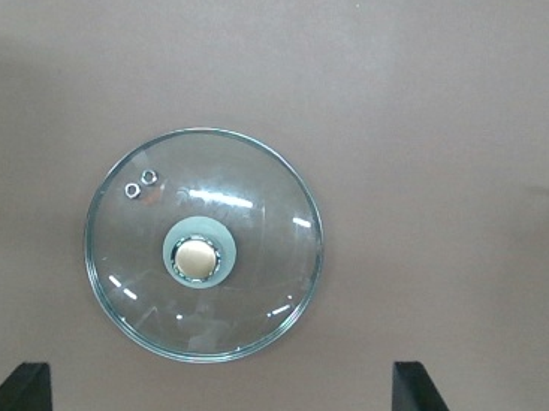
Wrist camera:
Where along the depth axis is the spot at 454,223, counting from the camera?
0.599 meters
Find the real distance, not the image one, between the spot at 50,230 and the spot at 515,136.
0.483 meters
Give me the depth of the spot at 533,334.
0.616 meters
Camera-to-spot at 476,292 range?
0.609 meters
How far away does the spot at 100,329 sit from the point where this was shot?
0.607 meters
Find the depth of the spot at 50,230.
0.591 meters
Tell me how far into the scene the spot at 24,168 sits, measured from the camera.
0.581 meters
